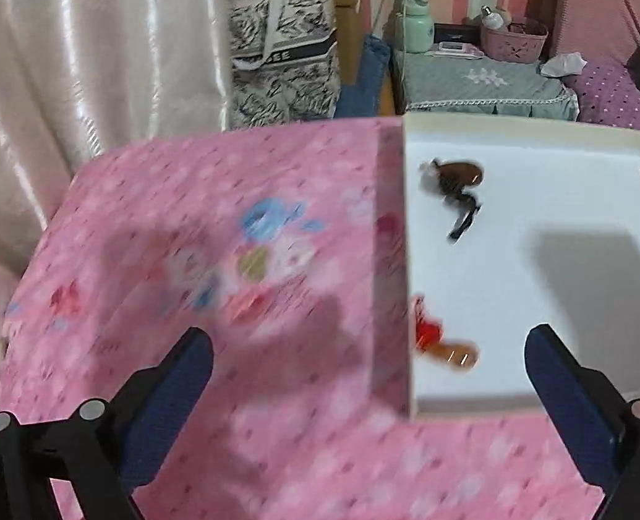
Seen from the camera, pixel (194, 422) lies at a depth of 0.223 m.
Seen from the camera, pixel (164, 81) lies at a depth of 0.501 m.
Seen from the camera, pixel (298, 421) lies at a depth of 0.220 m.
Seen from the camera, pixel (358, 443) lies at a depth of 0.210 m.
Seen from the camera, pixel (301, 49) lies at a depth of 0.645 m.
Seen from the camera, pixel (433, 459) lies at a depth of 0.199 m.
